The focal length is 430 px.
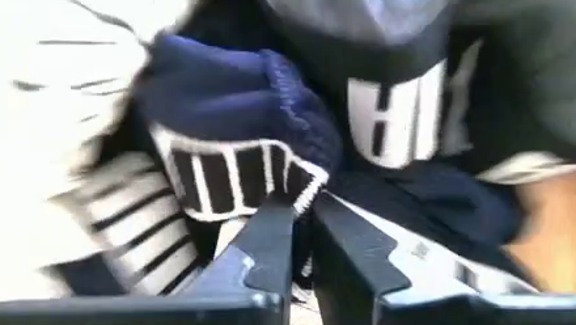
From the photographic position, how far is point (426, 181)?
130 mm

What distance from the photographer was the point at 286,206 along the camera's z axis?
95mm

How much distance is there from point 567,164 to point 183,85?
4.38 inches

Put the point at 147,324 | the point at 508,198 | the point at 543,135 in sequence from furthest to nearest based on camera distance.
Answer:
the point at 508,198 > the point at 543,135 > the point at 147,324

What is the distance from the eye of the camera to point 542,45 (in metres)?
0.106

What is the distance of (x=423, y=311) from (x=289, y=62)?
0.245 ft

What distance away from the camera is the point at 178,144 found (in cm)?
11.6

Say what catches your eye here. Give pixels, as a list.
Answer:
- white lettered band (220, 177)

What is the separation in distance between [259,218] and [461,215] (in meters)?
0.074

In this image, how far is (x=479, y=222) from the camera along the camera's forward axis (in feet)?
0.447

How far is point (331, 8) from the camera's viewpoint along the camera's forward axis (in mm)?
97

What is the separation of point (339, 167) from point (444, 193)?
37mm

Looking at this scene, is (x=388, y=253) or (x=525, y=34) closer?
(x=388, y=253)

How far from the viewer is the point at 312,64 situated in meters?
0.107

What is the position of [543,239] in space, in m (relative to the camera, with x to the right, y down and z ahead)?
(0.100, 0.030, 0.173)

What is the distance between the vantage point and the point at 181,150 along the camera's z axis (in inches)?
4.58

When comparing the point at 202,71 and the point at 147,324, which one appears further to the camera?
the point at 202,71

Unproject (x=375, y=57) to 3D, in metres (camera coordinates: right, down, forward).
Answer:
(0.020, -0.024, 0.097)
